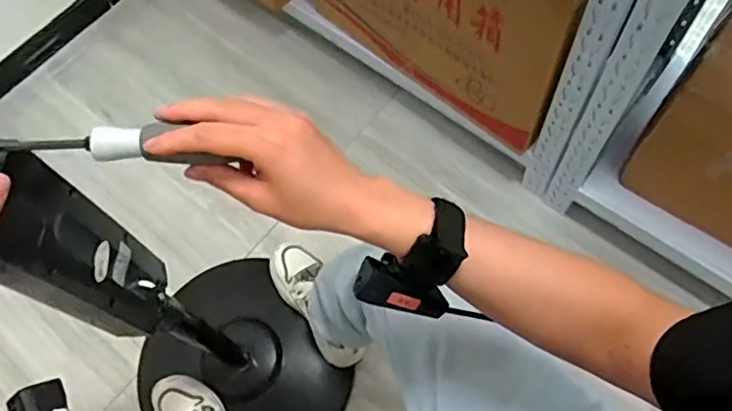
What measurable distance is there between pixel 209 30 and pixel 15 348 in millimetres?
953

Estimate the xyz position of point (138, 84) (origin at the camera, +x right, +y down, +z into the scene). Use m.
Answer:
(-0.605, -0.322, 1.568)

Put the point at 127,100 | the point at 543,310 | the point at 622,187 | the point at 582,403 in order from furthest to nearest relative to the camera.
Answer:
the point at 127,100
the point at 622,187
the point at 582,403
the point at 543,310

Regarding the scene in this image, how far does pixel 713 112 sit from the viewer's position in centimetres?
89.3

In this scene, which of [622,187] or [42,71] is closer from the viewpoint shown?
[622,187]

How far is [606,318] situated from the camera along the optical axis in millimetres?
406

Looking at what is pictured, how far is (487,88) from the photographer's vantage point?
1129 mm

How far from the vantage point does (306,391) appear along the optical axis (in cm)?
117.0

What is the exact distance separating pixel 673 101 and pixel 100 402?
1.269m

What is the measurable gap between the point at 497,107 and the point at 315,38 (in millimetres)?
617

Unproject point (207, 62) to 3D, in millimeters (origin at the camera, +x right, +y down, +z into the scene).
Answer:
(-433, -392, 1604)

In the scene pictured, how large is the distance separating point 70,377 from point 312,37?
98.6 centimetres

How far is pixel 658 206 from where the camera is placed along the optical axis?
1.105 m

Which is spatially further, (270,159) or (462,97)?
(462,97)

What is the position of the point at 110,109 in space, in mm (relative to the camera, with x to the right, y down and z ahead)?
(-667, -253, 1542)

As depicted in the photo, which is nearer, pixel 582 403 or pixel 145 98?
pixel 582 403

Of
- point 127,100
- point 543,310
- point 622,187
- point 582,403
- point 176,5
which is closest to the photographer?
point 543,310

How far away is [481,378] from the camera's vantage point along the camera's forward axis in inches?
23.70

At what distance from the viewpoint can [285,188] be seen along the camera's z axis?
392 millimetres

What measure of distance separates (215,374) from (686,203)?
954 millimetres

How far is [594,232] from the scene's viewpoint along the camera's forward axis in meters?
1.234

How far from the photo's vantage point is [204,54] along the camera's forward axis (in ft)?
5.263

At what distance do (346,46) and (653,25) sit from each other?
0.864 meters
